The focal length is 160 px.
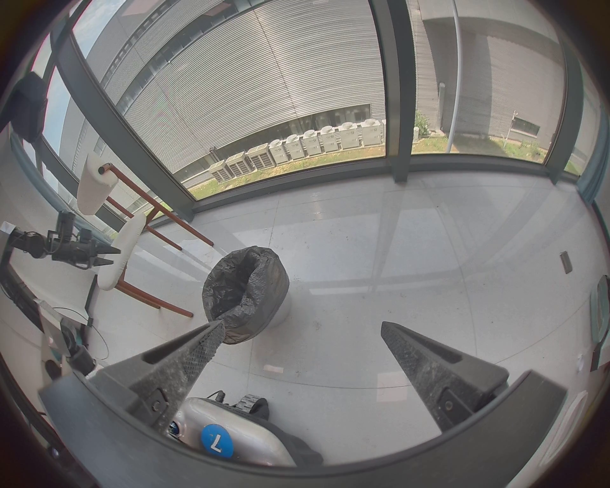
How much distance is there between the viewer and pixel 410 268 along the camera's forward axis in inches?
20.90

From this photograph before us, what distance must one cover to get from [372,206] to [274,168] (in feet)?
1.930

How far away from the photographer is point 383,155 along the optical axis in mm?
769

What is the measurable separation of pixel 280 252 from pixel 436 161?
0.943 metres

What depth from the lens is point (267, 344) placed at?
0.557 metres

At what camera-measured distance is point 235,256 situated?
48.5 centimetres

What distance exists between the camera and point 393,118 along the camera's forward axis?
21.67 inches

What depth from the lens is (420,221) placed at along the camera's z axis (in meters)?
0.601

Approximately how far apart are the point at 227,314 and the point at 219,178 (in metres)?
0.928

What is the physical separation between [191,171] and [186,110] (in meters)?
0.413

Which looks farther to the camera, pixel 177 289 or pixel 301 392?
pixel 177 289

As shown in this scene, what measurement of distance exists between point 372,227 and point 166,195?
133.8cm

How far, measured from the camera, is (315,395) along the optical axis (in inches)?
16.63

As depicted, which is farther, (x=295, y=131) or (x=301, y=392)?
(x=295, y=131)

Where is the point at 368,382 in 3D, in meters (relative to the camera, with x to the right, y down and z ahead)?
(0.202, 0.424, 0.399)

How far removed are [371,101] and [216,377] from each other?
137.1 centimetres

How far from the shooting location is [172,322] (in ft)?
2.415

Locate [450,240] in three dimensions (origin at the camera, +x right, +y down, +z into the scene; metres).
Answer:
(0.581, -0.019, 0.519)

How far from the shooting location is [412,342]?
63mm

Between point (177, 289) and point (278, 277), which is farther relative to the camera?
point (177, 289)

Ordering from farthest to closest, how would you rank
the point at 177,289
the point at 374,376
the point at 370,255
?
the point at 177,289, the point at 370,255, the point at 374,376

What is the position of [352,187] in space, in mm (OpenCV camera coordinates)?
(255, -301, 809)

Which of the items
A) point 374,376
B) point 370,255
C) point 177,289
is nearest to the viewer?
point 374,376
